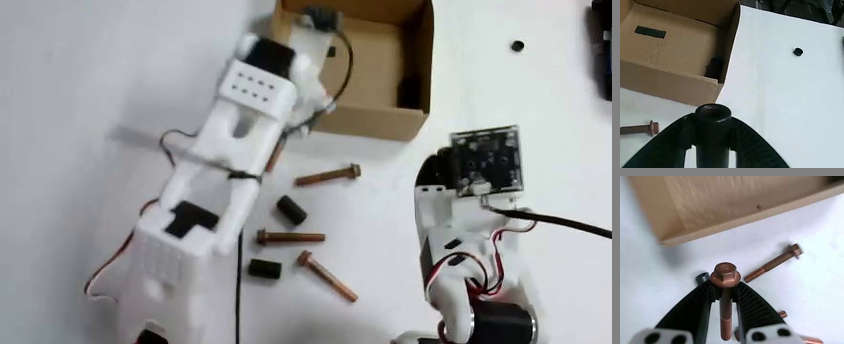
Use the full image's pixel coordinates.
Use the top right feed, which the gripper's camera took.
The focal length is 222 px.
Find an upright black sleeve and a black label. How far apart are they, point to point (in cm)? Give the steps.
Upright black sleeve: pixel (712, 139), depth ≈ 12.5 cm
Black label: pixel (650, 32), depth ≈ 38.1 cm
Offset in the image plane ≈ 17.1 cm
Depth offset = 38.1 - 12.5 = 25.6 cm
Straight-line distance = sqrt(offset in the image plane^2 + depth offset^2) = sqrt(17.1^2 + 25.6^2) = 30.8 cm
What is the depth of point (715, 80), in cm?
26.8
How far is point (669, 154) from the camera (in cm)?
9.9
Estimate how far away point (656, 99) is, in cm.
31.4
